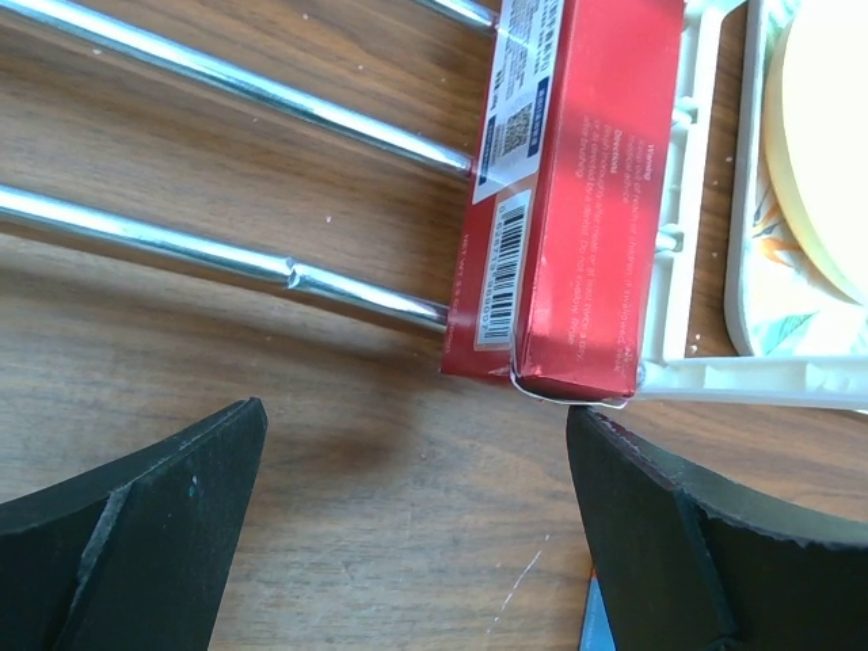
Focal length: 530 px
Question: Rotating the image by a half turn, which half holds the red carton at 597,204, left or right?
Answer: Left

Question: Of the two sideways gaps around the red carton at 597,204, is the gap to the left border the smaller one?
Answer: No

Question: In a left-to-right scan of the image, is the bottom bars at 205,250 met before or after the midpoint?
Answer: Before

